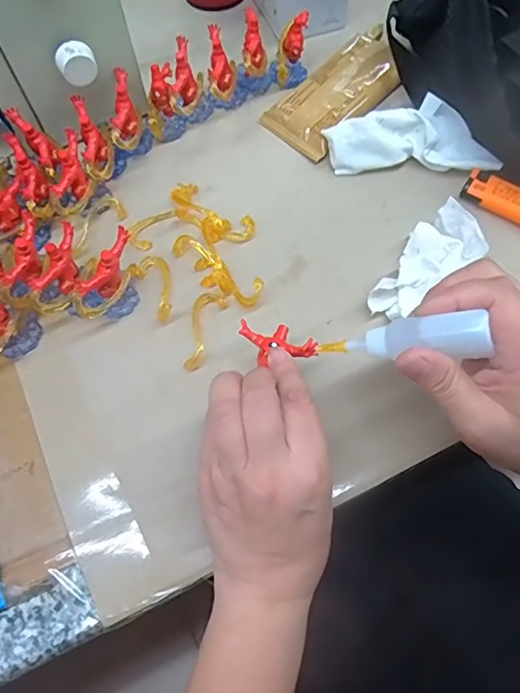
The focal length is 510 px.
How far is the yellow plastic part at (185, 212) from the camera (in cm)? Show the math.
Opposite edges: (130, 228), (255, 226)
Real span ≈ 9.3 cm
Apparent span = √((255 - 130)² + (228 - 226)²) = 125 px
Depth = focal length · real span / apparent span = 510 · 9.3 / 125 = 37.9 cm
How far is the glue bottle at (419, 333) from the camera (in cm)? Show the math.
Opposite edges: (346, 347), (491, 333)
Real span ≈ 7.3 cm
Apparent span = √((491 - 346)² + (347 - 333)²) = 146 px
Depth = focal length · real span / apparent span = 510 · 7.3 / 146 = 25.5 cm
